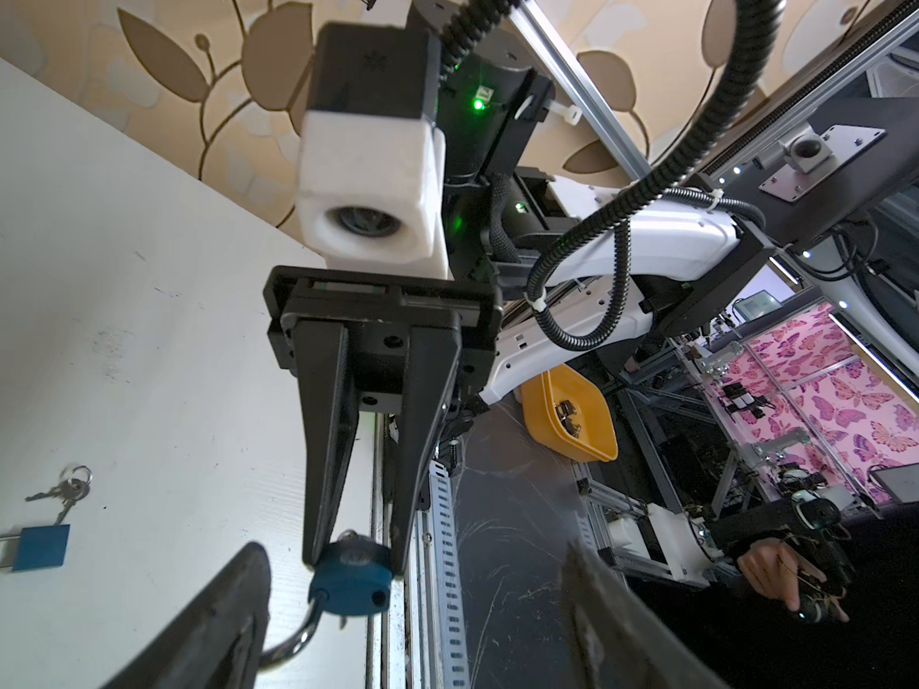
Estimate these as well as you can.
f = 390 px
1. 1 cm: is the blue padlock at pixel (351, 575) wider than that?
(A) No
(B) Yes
(B) Yes
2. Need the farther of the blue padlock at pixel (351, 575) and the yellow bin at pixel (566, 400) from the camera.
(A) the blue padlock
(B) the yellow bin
(B) the yellow bin
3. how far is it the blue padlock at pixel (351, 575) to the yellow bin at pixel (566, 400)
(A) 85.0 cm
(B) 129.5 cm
(A) 85.0 cm
